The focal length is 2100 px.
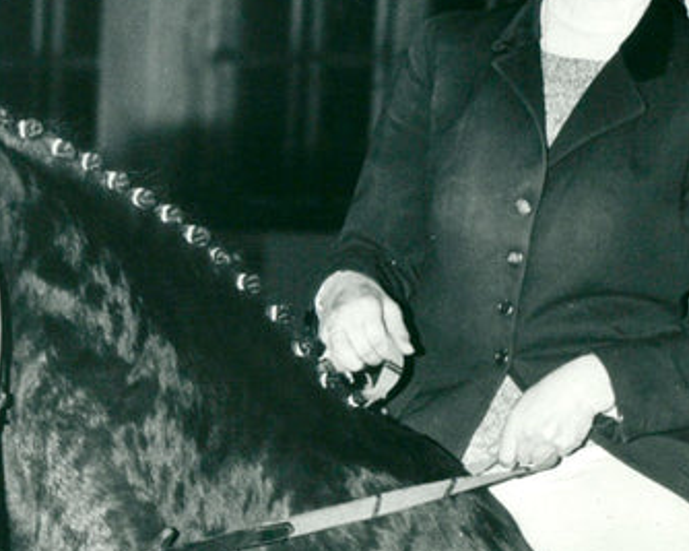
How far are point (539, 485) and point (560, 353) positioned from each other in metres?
0.19

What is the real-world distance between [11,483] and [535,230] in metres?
0.78

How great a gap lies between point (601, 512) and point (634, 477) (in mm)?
64

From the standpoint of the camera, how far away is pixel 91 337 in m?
2.58

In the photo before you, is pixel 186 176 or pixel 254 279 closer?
pixel 254 279

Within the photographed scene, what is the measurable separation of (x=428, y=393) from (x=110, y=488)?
56 centimetres

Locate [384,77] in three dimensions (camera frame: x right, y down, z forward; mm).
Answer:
(143, -705, 7458)

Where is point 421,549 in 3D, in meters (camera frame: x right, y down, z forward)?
(0.10, 0.35, 2.71)

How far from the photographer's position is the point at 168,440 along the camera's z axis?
2621 millimetres

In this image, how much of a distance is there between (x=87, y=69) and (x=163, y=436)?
5550 mm

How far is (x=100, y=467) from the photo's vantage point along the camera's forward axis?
2.57m

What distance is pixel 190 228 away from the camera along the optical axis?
109 inches

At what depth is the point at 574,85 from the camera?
2919 millimetres

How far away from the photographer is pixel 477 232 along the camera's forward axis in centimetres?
285

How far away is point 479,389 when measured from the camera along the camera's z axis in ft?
9.42

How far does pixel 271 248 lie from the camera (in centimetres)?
730

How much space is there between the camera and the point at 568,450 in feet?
8.62

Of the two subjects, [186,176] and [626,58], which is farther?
[186,176]

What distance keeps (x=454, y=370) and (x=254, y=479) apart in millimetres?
376

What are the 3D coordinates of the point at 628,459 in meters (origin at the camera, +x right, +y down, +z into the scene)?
(0.37, 0.24, 2.76)
